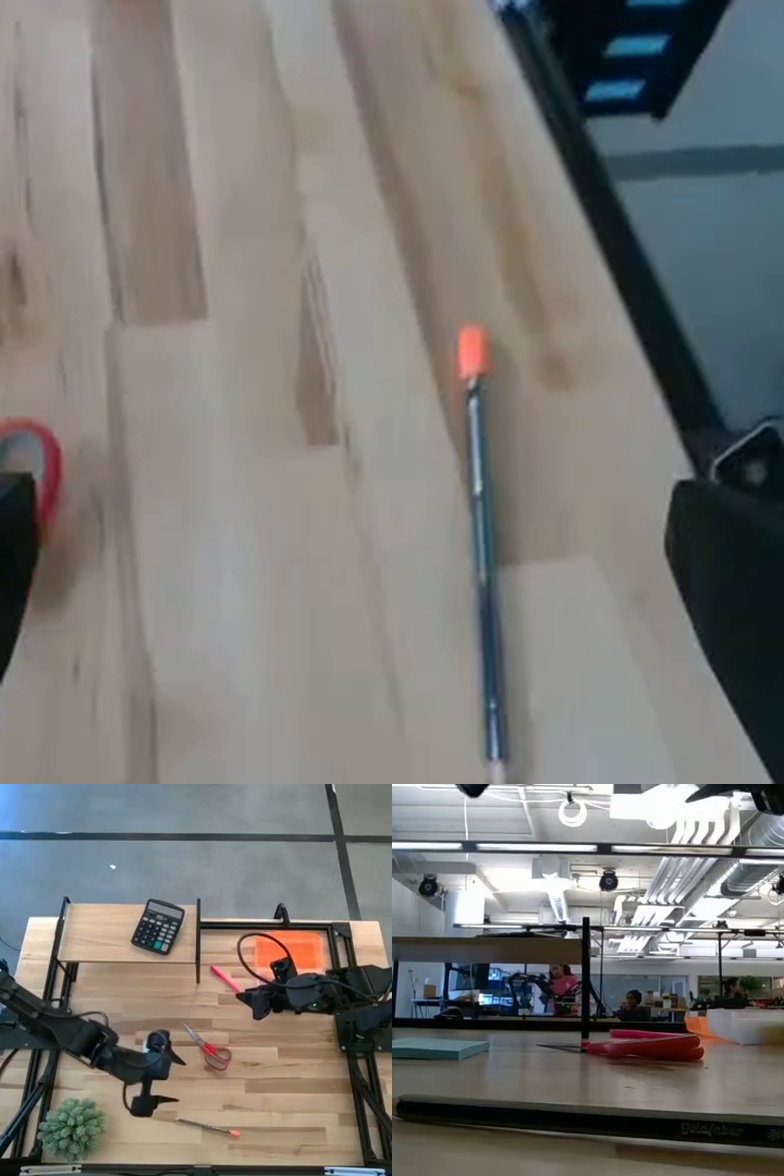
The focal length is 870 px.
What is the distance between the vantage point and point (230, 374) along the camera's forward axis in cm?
34.7

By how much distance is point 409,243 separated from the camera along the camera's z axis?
39.7 centimetres

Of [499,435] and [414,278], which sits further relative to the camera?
[414,278]

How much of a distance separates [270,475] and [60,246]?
144mm

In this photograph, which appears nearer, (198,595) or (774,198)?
(198,595)

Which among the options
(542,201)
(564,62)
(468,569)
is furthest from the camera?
(564,62)

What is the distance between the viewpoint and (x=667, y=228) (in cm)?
152.2

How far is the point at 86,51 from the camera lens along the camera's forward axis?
43.2 centimetres

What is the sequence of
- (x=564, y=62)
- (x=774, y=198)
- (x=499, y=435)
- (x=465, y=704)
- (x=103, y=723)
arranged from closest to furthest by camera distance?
(x=103, y=723)
(x=465, y=704)
(x=499, y=435)
(x=564, y=62)
(x=774, y=198)

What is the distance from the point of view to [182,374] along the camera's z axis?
0.34 metres

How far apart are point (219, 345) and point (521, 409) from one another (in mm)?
126

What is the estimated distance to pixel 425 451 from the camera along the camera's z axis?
13.54 inches

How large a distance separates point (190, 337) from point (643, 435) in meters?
0.19

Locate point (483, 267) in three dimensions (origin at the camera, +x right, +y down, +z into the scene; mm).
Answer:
(40, -56, 396)

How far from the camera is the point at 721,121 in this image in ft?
5.54

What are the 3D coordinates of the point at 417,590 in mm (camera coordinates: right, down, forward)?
(8, 71, 315)

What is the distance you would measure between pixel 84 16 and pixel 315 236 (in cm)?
19.4

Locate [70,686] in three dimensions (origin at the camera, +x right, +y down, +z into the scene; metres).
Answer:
(-0.107, 0.098, 0.278)

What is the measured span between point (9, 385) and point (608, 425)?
24.2cm

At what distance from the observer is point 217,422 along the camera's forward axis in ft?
1.10

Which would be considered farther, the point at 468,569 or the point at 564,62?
the point at 564,62

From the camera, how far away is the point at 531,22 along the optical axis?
498 millimetres
